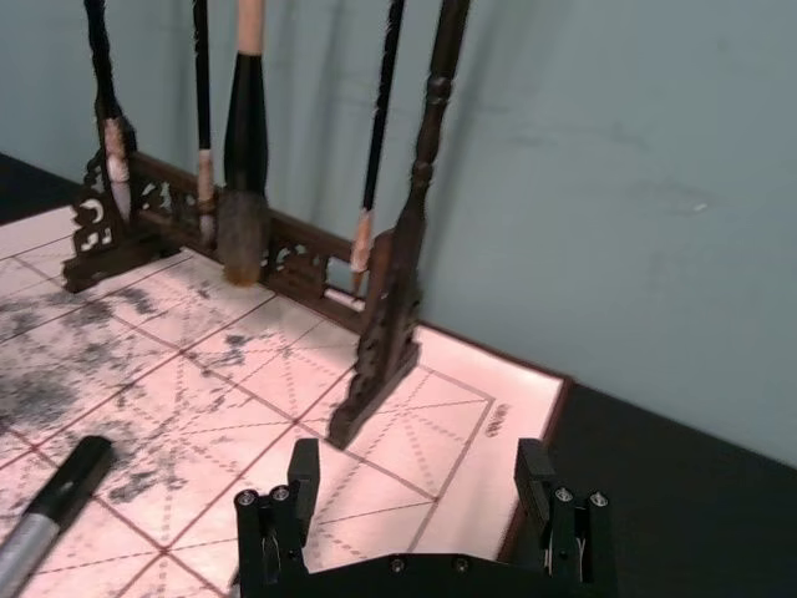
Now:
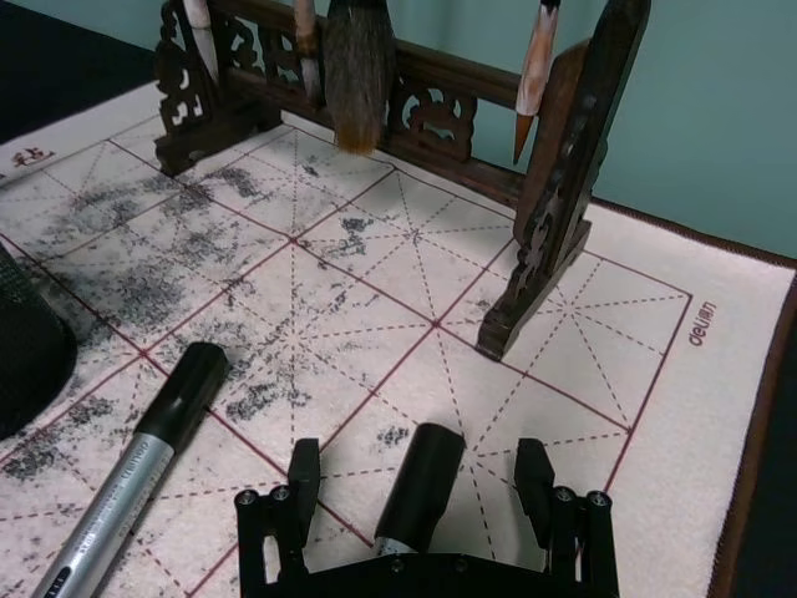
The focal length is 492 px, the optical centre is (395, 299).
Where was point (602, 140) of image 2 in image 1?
[409, 290]
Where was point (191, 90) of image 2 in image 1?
[103, 224]
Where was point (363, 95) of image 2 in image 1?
[246, 248]
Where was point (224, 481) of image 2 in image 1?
[102, 554]
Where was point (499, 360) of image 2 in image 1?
[344, 449]
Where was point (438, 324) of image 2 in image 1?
[299, 421]
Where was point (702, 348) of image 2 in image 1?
[496, 438]
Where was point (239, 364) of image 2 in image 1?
[124, 456]
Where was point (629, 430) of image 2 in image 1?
[435, 499]
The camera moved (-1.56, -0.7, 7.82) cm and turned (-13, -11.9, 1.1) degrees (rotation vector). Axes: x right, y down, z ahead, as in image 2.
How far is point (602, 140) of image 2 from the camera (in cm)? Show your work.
Same point in image 1: (409, 290)
Lens distortion: small
Without the rotation = (409, 290) rotated by (13, 11.9, -1.1) degrees = (515, 172)
Shift in x = 515 - 602 = -87 px
Pixels from centre = 515 - 395 = 120 px
Depth = (focal length × move right - pixels from centre × move ahead) / shift = (492 × (-1.56) - 120 × 7.82) / (-87) = (-767.52 - 938.4) / (-87) = -1705.92 / (-87) = 19.6 cm
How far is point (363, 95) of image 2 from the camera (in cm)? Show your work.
Same point in image 1: (246, 248)
Lens distortion: small
Without the rotation = (246, 248) rotated by (13, 11.9, -1.1) degrees = (346, 137)
Shift in y = 137 - 95 = 42 px
Pixels from centre = 137 - 299 = -162 px
Depth = (focal length × move down - pixels from centre × move ahead) / shift = (492 × (-0.7) - (-162) × 7.82) / 42 = (-344.4 - (-1266.84)) / 42 = 922.44 / 42 = 22.0 cm
